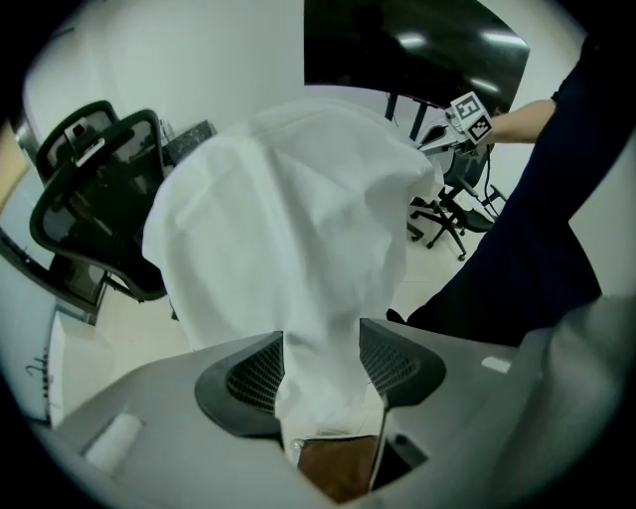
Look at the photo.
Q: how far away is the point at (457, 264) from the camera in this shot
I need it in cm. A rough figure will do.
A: 113 centimetres
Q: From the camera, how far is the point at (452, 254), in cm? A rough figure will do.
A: 119 centimetres
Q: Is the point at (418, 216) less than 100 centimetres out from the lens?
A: no
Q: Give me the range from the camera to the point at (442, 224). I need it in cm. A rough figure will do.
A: 123 centimetres
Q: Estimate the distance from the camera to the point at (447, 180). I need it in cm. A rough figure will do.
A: 95 centimetres
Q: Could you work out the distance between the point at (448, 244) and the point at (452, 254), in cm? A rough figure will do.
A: 13 centimetres
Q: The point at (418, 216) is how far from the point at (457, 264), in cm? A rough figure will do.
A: 64 centimetres
